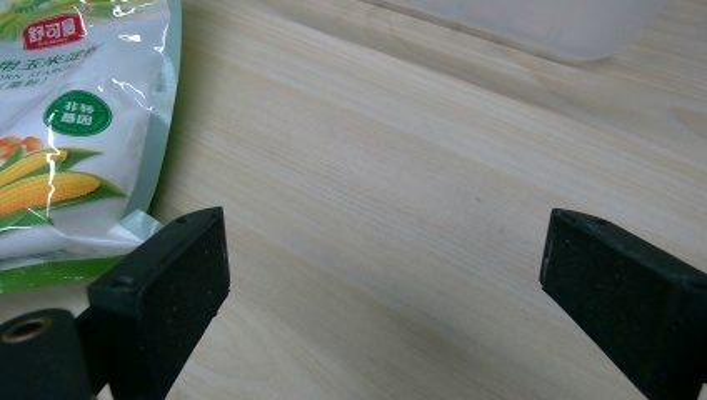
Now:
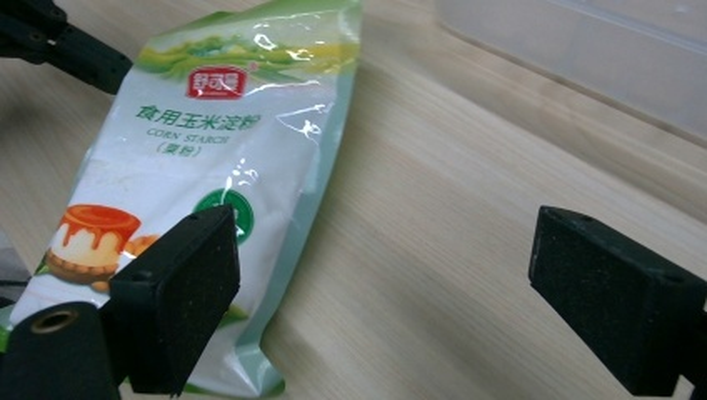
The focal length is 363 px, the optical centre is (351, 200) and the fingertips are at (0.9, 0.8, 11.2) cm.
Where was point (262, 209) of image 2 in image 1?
[119, 106]
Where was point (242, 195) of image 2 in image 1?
[96, 95]
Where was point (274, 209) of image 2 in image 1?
[131, 106]
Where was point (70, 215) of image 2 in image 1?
out of view
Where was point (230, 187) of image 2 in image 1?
[87, 89]
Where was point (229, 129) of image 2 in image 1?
[73, 59]
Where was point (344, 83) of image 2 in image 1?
[174, 4]
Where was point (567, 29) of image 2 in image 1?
out of view
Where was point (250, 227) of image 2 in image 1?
[109, 119]
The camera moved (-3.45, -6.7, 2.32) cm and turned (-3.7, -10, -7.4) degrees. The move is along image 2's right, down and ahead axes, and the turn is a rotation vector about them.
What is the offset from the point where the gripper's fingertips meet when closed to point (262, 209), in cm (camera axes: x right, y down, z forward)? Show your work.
Match in image 1: (119, 106)
Lens distortion: small
Corrected for the turn = (119, 106) rotated by (3.7, 10, 7.4) degrees = (210, 66)
Parallax in y = 66 - 209 = -143 px
Pixels from centre = 66 - 200 = -134 px
Depth = (focal length * move down - pixels from centre * move ahead) / parallax = (363 * (-6.7) - (-134) * 2.32) / (-143) = (-2432.1 - (-310.88)) / (-143) = -2121.22 / (-143) = 14.8 cm
Right of the camera = (x - centre x) * depth / focal length = (262 - 351) * 14.8 / 363 = -3.6 cm
Down from the camera = (y - centre y) * depth / focal length = (209 - 200) * 14.8 / 363 = 0.4 cm
From the fingertips = (right, down, depth) - fingertips = (-3.6, 0.4, 14.8) - (0.9, 0.8, 11.2) = (-4.5, -0.4, 3.6) cm
Between the fingers? no
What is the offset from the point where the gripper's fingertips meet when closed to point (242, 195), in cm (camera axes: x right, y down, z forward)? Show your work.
Match in image 1: (96, 95)
Lens distortion: small
Corrected for the turn = (96, 95) rotated by (3.7, 10, 7.4) degrees = (192, 54)
Parallax in y = 54 - 195 = -141 px
Pixels from centre = 54 - 200 = -146 px
Depth = (focal length * move down - pixels from centre * move ahead) / parallax = (363 * (-6.7) - (-146) * 2.32) / (-141) = (-2432.1 - (-338.72)) / (-141) = -2093.38 / (-141) = 14.8 cm
Right of the camera = (x - centre x) * depth / focal length = (242 - 351) * 14.8 / 363 = -4.4 cm
Down from the camera = (y - centre y) * depth / focal length = (195 - 200) * 14.8 / 363 = -0.2 cm
From the fingertips = (right, down, depth) - fingertips = (-4.4, -0.2, 14.8) - (0.9, 0.8, 11.2) = (-5.3, -1.0, 3.6) cm
Between the fingers? no
